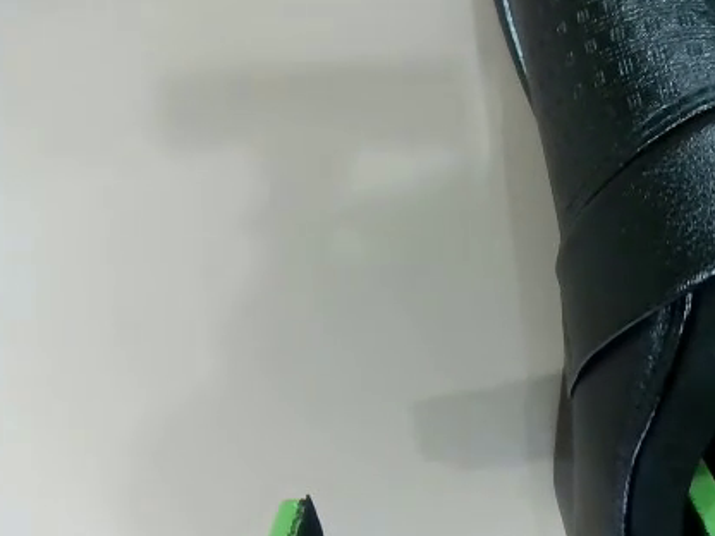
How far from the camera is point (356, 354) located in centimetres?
16.8

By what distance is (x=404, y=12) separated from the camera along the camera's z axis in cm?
14.3

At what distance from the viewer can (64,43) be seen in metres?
0.149

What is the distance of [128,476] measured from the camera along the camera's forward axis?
0.185 m

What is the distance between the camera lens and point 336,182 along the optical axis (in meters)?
0.156

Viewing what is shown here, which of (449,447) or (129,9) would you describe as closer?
(129,9)

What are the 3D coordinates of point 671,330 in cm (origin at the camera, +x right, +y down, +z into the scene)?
(4.7, 0.9, 8.6)

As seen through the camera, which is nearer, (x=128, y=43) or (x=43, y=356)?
(x=128, y=43)

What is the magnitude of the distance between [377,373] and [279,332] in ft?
0.097

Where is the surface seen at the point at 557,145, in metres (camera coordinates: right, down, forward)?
(0.039, -0.025, 0.117)

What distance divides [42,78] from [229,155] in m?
0.059

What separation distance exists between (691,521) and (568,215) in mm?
63

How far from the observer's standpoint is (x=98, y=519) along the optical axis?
19.1 centimetres

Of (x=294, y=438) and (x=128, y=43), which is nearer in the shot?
(x=128, y=43)

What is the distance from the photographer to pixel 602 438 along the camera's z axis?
0.097m

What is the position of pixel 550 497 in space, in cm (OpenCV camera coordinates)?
(6.1, 7.2, 17.9)

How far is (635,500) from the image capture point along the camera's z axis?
3.58 inches

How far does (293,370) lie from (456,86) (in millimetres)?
87

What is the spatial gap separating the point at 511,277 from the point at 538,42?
65 millimetres

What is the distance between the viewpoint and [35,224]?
16.3cm

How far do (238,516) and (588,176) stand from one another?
0.150m
